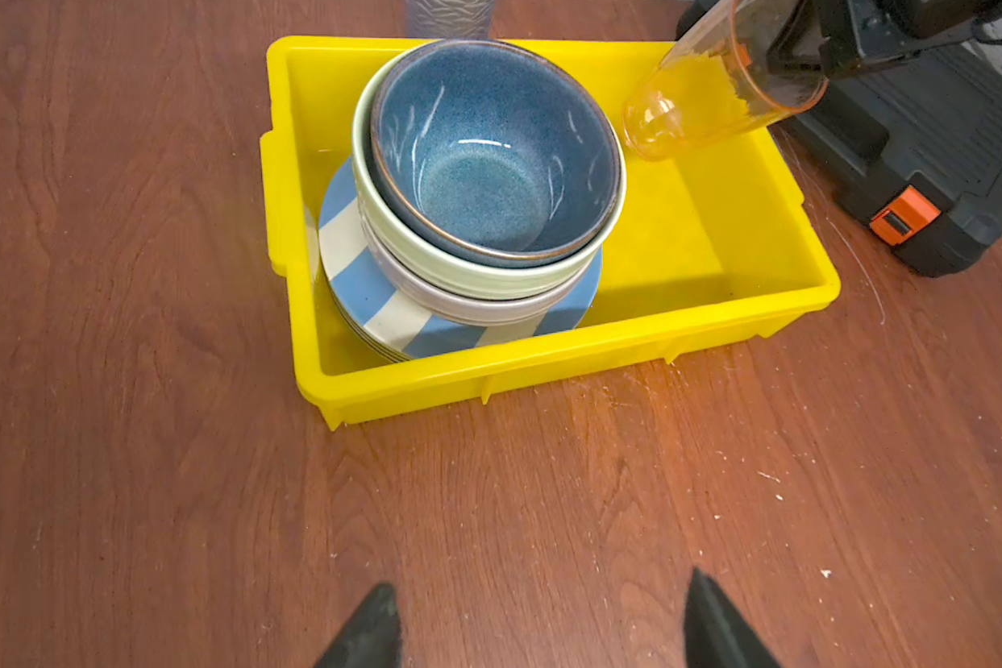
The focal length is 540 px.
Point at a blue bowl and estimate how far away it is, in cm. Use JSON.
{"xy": [497, 159], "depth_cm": 36.4}
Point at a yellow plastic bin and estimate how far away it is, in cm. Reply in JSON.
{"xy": [717, 266], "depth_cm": 49.9}
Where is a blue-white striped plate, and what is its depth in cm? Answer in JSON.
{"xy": [395, 323], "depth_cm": 34.5}
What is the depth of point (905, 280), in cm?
56.3
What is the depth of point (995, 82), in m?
0.628
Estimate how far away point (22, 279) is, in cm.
35.1
